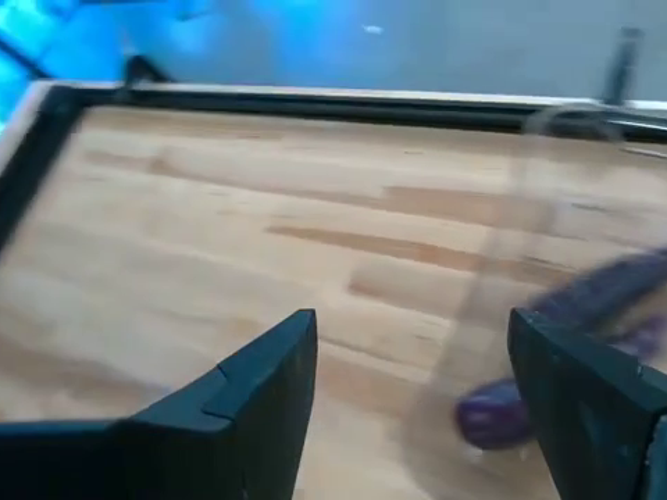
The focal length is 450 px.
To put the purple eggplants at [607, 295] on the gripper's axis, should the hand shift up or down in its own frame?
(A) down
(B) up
(A) down
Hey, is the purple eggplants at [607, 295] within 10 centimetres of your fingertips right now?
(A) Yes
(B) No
(B) No
